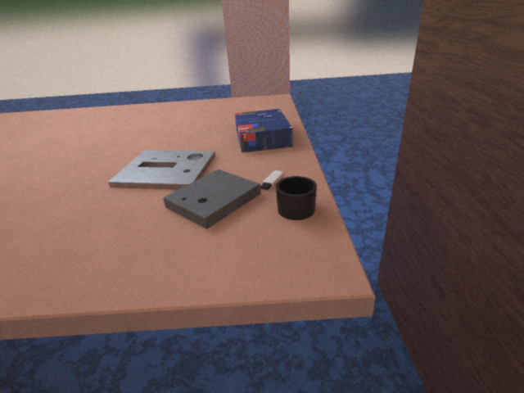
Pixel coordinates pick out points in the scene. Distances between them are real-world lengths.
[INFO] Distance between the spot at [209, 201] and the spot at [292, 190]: 0.110 metres
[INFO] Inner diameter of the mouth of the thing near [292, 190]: 0.044 metres
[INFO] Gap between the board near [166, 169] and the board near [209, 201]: 0.007 metres
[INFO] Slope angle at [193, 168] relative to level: 2°
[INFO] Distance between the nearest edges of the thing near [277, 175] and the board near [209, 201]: 0.009 metres
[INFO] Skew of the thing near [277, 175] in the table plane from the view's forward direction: 30°
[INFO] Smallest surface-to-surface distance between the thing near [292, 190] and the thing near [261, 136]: 0.178 metres
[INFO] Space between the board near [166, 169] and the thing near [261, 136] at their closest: 0.047 metres
